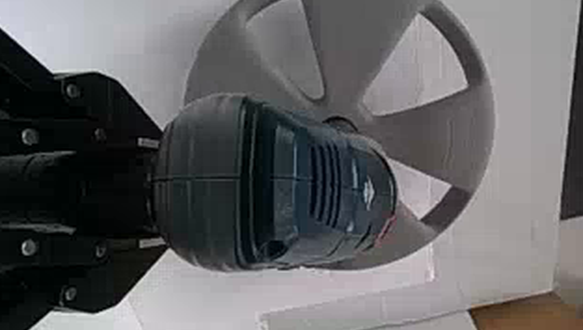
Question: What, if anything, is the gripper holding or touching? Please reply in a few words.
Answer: A dark power tool with vents

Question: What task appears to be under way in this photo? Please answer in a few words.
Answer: Working on a grey wheel with a power tool

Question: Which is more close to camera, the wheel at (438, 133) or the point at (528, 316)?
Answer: the wheel at (438, 133)

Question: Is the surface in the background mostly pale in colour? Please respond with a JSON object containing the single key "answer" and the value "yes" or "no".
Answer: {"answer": "yes"}

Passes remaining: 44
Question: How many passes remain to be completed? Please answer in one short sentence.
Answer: There are 44 passes remaining.

